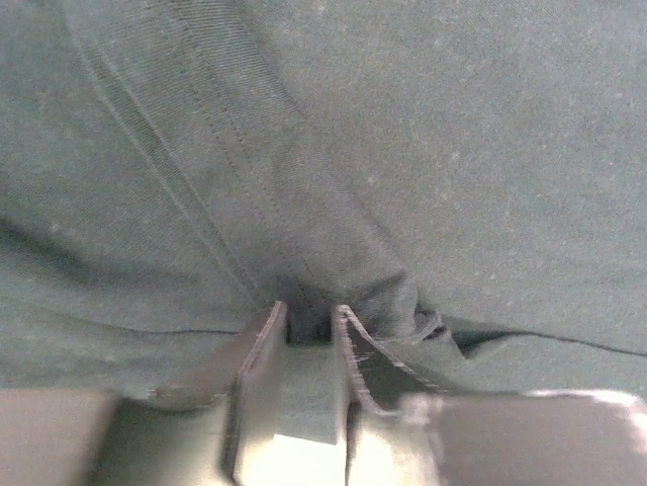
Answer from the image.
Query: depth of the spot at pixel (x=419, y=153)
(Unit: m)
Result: around 0.148 m
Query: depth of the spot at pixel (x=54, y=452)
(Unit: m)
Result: around 0.030 m
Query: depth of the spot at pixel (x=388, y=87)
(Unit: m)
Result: around 0.137 m
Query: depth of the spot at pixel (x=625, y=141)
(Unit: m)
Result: around 0.162 m
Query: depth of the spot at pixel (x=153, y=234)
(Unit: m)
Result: around 0.136 m
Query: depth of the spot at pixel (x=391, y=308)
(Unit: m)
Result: around 0.163 m
